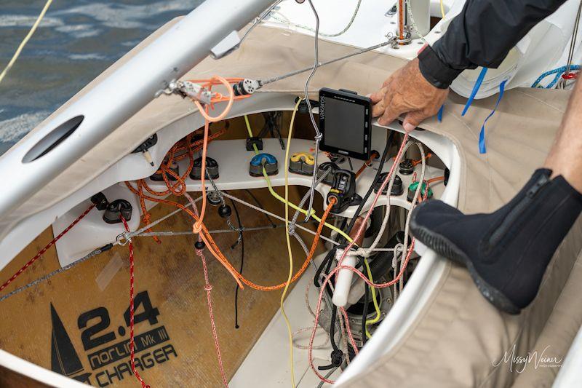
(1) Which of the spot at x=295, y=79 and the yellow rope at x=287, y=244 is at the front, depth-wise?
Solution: spot at x=295, y=79
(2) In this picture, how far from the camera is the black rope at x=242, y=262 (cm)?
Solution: 208.5
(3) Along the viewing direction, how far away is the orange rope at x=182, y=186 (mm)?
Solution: 1772
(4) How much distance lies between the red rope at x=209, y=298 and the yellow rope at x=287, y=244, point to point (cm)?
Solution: 34.8
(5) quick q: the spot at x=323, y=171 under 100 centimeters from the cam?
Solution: No.
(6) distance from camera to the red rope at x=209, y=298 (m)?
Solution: 1.805
